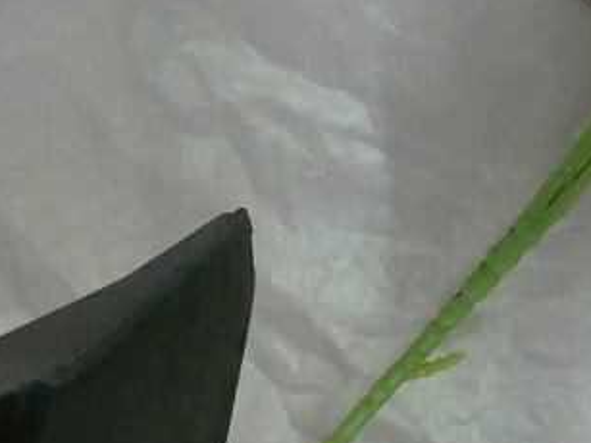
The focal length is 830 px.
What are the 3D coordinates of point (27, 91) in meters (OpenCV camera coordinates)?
(-0.066, -0.033, 0.219)

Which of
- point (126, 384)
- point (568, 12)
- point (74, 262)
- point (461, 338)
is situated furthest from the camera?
point (74, 262)

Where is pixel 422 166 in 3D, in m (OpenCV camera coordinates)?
(0.031, -0.013, 0.199)

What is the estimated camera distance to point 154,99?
21.2 cm

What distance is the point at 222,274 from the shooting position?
0.130 meters

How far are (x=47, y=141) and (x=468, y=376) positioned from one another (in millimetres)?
120

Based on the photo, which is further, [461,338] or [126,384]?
[461,338]

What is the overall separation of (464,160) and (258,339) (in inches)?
2.70

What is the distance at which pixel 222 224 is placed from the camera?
0.461 feet

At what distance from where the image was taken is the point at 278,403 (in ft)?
0.716

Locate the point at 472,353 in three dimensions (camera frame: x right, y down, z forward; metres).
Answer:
(0.044, 0.032, 0.204)

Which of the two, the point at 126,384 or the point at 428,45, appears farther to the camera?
the point at 428,45

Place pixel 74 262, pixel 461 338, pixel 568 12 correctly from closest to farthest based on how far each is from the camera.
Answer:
pixel 568 12
pixel 461 338
pixel 74 262

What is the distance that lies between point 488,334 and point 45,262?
11.3 cm

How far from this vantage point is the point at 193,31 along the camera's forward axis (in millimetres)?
207

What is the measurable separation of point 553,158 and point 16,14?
137mm

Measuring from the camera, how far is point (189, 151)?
0.212m

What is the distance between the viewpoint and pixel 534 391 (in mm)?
202

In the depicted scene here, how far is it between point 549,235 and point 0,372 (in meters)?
0.140

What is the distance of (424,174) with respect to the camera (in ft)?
0.652

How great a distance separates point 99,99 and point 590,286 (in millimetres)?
129

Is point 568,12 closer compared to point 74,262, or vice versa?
point 568,12

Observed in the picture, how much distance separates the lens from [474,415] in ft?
0.678
